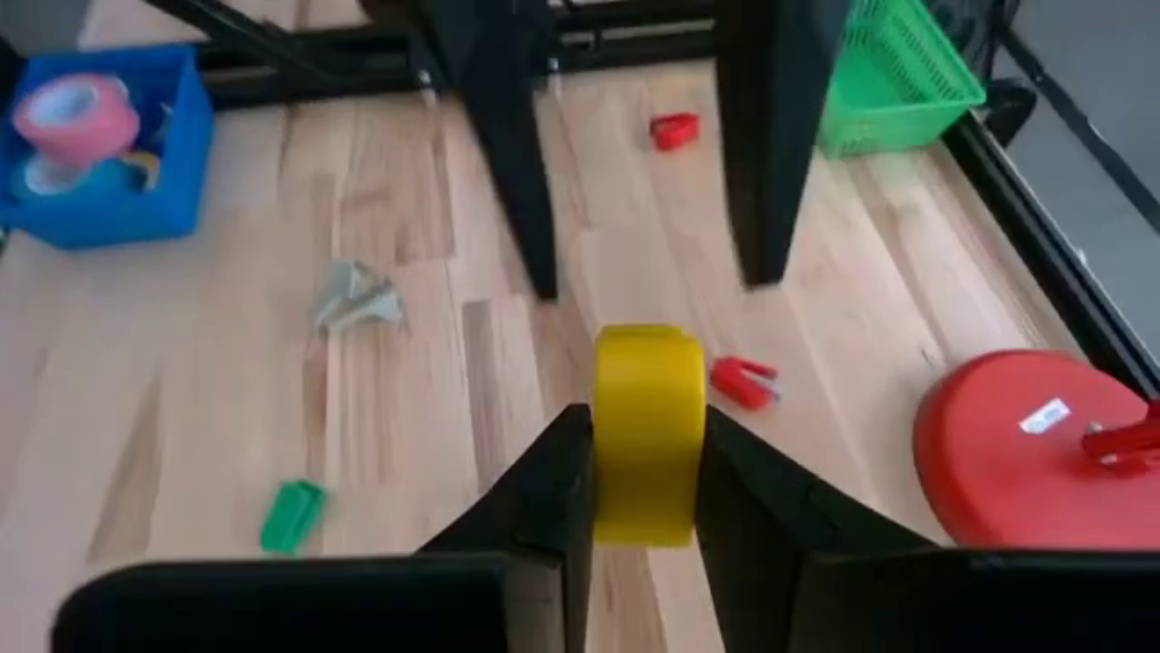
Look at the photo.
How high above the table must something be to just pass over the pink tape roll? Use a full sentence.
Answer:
The top of the pink tape roll is 78 mm above the table.
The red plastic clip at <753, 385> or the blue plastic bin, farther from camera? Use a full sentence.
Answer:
From the camera's viewpoint, the farther of the red plastic clip at <753, 385> and the blue plastic bin is the blue plastic bin.
